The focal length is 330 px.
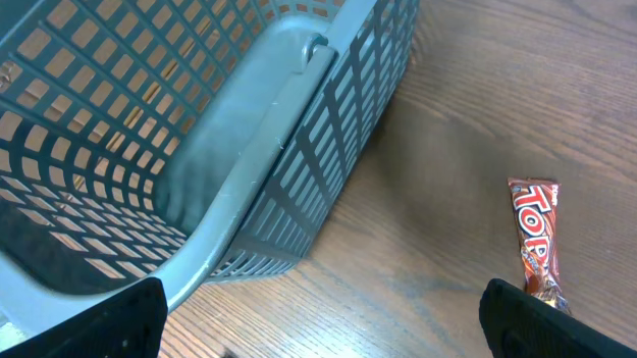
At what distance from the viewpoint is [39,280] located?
0.15 meters

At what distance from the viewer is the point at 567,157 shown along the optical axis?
0.38 m

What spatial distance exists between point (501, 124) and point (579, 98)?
9.8 cm

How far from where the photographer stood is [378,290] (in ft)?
1.22

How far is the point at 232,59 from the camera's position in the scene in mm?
479

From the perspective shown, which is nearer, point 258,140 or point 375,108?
point 258,140

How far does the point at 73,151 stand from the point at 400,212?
1.184ft

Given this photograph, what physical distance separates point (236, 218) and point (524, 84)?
0.44 metres

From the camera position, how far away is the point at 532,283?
32.5 centimetres

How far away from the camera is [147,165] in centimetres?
42.6

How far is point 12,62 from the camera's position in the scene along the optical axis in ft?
0.93

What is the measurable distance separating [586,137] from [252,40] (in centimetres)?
45.7

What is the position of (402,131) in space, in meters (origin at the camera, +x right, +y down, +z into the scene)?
(0.110, -0.063, 0.435)

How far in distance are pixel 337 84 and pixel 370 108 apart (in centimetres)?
12.1

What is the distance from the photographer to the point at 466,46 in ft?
1.52

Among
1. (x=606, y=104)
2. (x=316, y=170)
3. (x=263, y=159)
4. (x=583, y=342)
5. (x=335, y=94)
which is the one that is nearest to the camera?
(x=583, y=342)

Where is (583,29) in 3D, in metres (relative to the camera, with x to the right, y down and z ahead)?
(0.354, -0.201, 0.436)

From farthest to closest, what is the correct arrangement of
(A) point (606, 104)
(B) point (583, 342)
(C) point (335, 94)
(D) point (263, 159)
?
(A) point (606, 104), (C) point (335, 94), (D) point (263, 159), (B) point (583, 342)

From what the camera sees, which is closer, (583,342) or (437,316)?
(583,342)

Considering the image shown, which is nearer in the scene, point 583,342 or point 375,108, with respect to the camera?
point 583,342

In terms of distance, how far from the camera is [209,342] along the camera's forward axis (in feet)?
1.27

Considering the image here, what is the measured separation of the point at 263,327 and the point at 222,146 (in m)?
0.24

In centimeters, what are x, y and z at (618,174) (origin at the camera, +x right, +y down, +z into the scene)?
(33.4, -0.5, 36.3)
